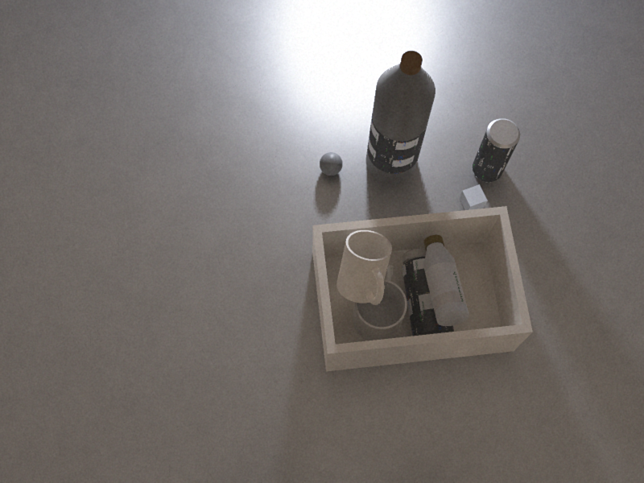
Prompt: Estimate how far from the lens point [604, 76] is.
Options: 2.1 feet | 4.9 feet | 3.2 feet | 1.4 feet
Response: 4.9 feet

Prompt: For this image, determine the depth of the mug located at [362, 271].
Options: 3.9 feet | 5.6 feet
Response: 3.9 feet

Prompt: What distance separates the bottle located at [399, 119] from the ball located at [331, 163]?
Options: 0.7 feet | 0.2 feet | 1.4 feet | 0.3 feet
Response: 0.7 feet

Prompt: Depth to the ball located at [331, 163], please.
Options: 4.5 feet | 1.2 feet | 2.3 feet
Response: 4.5 feet

Prompt: What's the spatial distance between point [639, 241] and the block located at [473, 198]?
Options: 1.8 feet | 0.9 feet | 6.4 feet | 3.4 feet
Response: 0.9 feet

Prompt: How far is the block located at [473, 198] from where the picture was taken?
Options: 3.1 feet | 6.5 feet | 2.2 feet | 4.5 feet
Response: 4.5 feet

